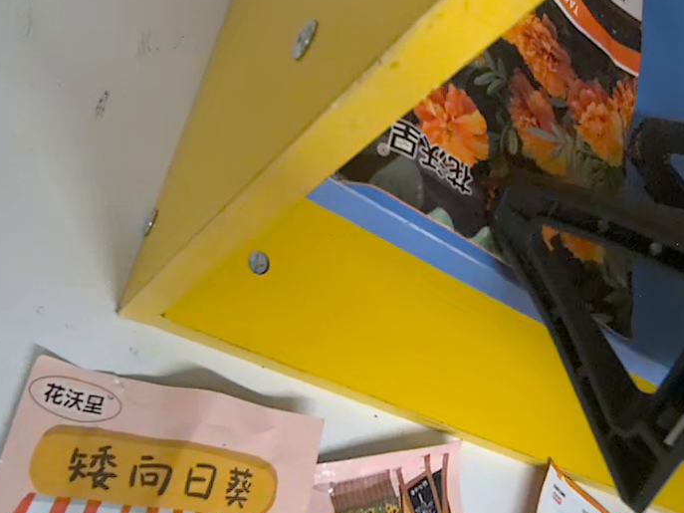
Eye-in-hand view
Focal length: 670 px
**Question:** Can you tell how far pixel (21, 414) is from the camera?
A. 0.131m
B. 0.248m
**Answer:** B. 0.248m

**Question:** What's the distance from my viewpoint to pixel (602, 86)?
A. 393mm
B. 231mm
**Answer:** B. 231mm

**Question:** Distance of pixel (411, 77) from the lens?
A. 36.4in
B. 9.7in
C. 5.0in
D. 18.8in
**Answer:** C. 5.0in

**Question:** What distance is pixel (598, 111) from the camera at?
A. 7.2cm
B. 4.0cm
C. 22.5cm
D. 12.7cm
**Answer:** C. 22.5cm

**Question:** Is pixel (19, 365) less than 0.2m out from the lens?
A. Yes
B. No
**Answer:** B. No

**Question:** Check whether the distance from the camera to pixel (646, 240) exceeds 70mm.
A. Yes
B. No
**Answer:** A. Yes

